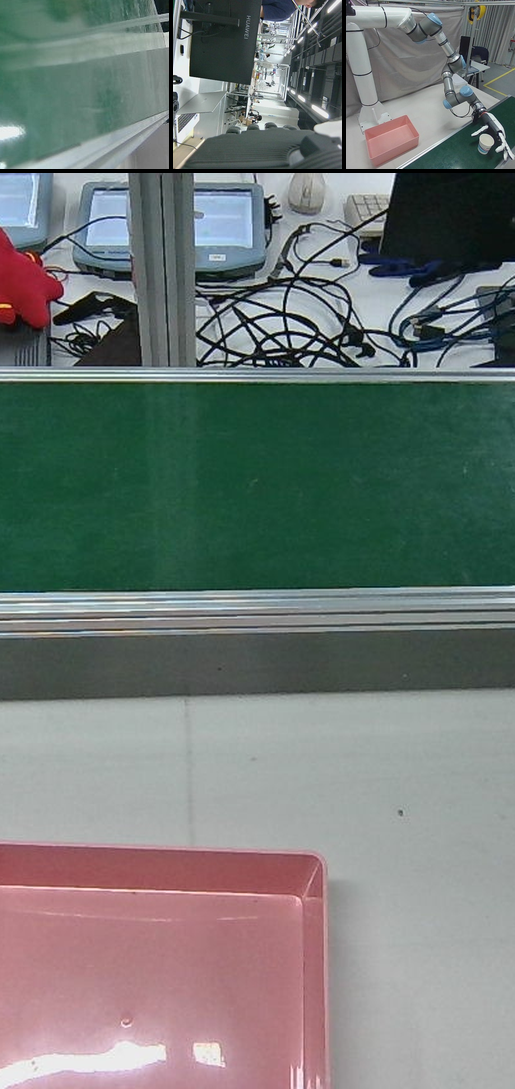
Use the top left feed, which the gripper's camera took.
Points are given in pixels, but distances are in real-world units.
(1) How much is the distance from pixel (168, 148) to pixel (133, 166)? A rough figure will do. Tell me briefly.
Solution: Estimated: 19 centimeters.
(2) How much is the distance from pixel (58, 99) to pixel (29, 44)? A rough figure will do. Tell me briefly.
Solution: Estimated: 3 centimeters.
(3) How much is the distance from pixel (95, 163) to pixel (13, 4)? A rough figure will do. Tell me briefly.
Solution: Estimated: 10 centimeters.
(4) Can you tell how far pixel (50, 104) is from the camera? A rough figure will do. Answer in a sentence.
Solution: Pixel (50, 104) sits about 12 centimeters away.
